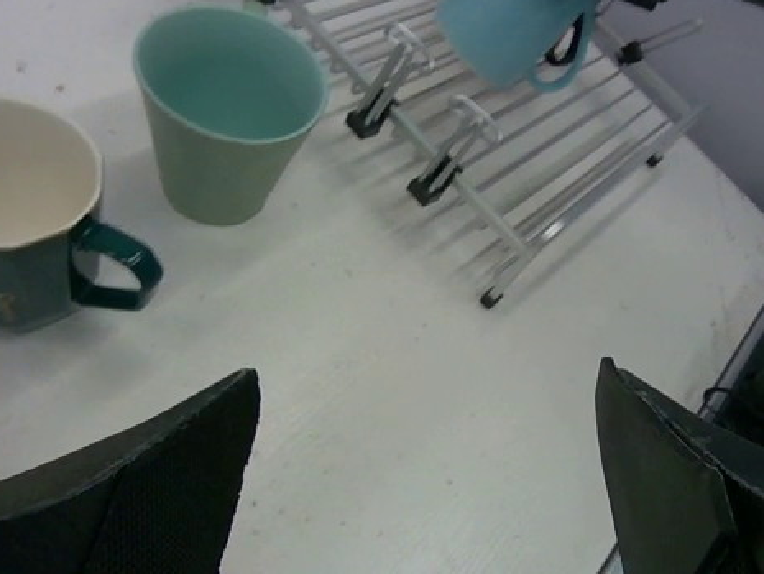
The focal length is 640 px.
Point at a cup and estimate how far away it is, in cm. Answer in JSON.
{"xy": [17, 240], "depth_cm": 28.4}
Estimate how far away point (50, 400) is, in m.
0.346
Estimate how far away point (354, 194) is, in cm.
49.9
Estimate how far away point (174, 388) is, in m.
0.376
